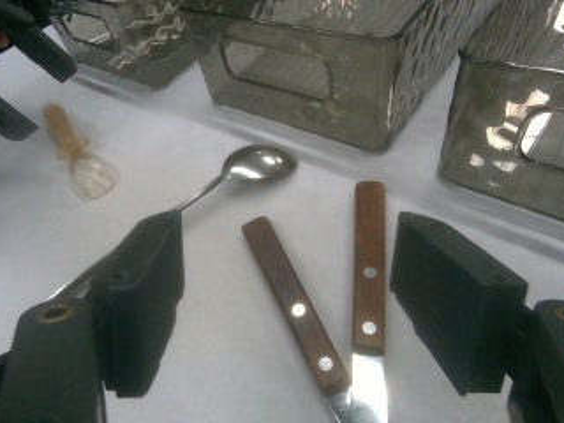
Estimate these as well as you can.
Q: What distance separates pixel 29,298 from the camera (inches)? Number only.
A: 8.3
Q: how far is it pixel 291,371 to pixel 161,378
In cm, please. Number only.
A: 6.1
